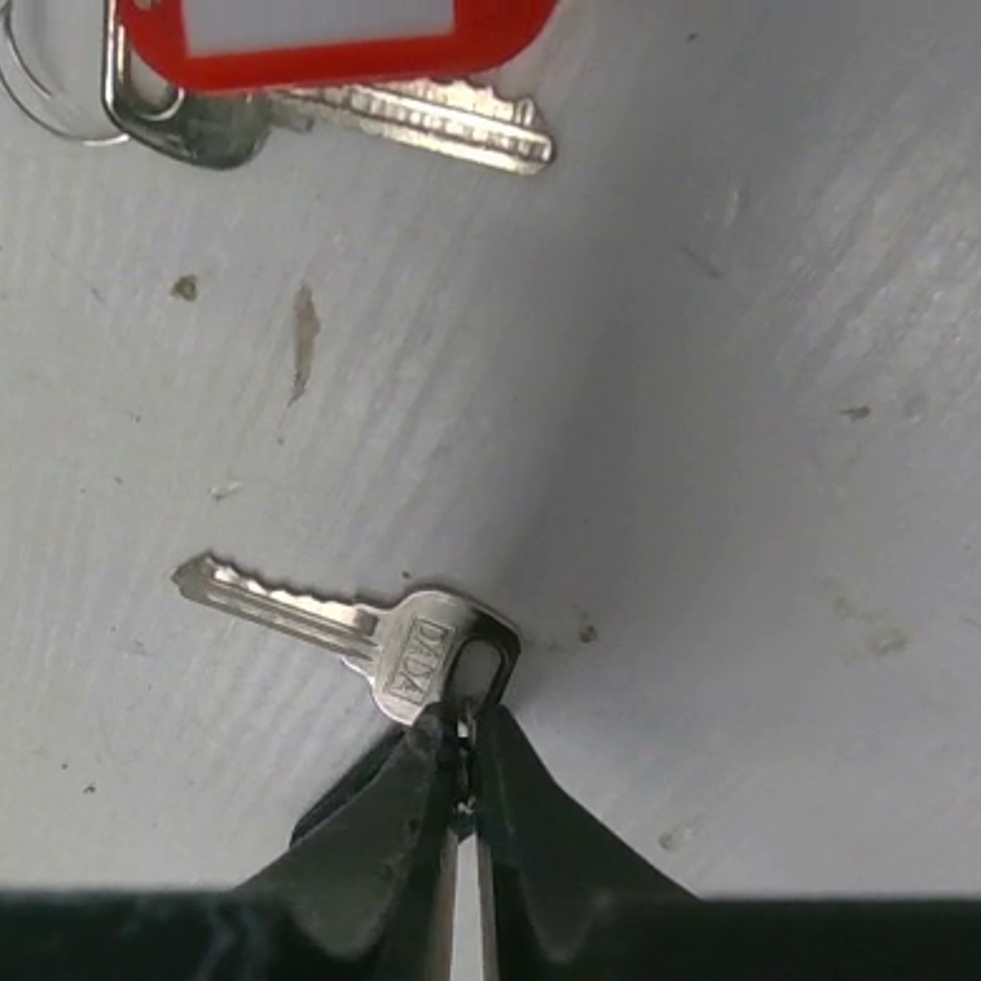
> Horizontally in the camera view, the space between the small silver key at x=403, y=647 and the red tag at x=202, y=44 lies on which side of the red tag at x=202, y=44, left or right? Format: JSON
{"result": "right"}
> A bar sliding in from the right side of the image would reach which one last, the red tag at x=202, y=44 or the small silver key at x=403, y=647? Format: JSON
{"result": "the red tag"}
